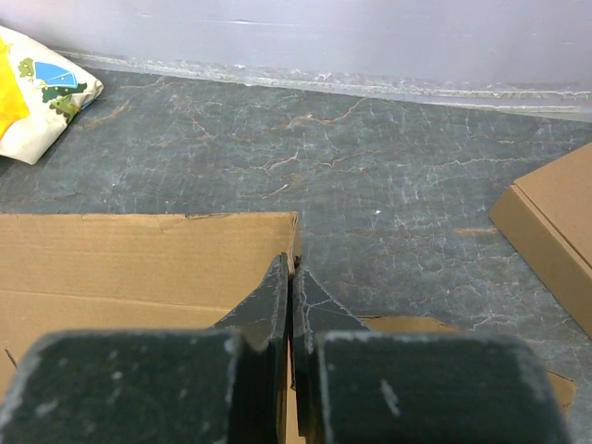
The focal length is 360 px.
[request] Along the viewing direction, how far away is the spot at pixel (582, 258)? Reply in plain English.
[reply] The estimated depth of the spot at pixel (582, 258) from the camera is 11.0 in.
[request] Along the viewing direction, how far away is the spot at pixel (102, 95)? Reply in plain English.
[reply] The estimated depth of the spot at pixel (102, 95) from the camera is 21.5 in.
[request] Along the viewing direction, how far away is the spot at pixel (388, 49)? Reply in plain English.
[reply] The estimated depth of the spot at pixel (388, 49) from the camera is 16.1 in.
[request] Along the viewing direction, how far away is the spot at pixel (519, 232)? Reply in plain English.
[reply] The estimated depth of the spot at pixel (519, 232) from the camera is 12.9 in.
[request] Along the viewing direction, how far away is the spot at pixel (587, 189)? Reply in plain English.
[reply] The estimated depth of the spot at pixel (587, 189) from the camera is 11.8 in.
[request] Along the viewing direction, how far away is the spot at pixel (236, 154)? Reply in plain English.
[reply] The estimated depth of the spot at pixel (236, 154) from the camera is 17.9 in.
